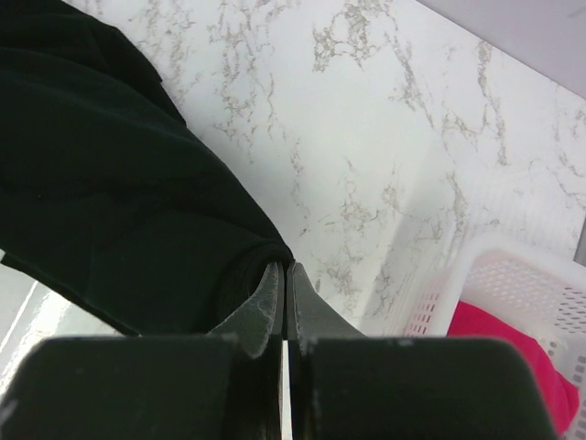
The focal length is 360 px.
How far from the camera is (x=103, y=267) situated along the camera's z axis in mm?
261

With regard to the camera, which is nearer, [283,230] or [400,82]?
[283,230]

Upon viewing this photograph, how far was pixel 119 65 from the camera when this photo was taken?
0.32m

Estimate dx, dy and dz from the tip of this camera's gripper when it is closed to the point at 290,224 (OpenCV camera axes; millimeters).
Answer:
(1, -18, 207)

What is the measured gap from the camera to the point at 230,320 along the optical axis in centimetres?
8.7

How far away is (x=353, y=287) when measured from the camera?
0.36 m

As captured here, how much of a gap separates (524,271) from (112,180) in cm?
34.4

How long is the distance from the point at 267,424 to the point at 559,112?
0.53 meters

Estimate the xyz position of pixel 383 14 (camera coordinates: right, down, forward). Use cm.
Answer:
(10.3, -23.2, 39.8)

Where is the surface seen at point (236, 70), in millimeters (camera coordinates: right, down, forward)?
(-55, -152, 360)

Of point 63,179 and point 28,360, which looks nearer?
point 28,360

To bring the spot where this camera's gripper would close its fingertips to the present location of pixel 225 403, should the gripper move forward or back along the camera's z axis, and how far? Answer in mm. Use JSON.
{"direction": "back", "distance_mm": 114}

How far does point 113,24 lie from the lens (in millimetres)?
340

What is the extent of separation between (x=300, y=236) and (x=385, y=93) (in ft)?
0.60

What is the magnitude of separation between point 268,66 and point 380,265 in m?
0.23

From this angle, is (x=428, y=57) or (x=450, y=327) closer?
(x=450, y=327)

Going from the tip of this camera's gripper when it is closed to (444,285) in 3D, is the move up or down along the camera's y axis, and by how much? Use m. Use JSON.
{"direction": "down", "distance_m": 0.030}

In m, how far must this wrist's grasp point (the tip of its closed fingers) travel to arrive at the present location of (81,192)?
0.20

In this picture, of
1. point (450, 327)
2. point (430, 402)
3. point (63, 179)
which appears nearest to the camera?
point (430, 402)

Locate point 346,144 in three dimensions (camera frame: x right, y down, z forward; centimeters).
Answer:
(5.8, -8.0, 37.5)

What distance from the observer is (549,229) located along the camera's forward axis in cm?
41.5

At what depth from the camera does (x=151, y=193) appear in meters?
0.27

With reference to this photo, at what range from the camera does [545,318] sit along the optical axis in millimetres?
380

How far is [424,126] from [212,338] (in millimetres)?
409

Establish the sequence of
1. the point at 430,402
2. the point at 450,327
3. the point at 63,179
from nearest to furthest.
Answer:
the point at 430,402
the point at 63,179
the point at 450,327

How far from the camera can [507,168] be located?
41.2cm

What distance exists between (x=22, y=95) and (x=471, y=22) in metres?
0.46
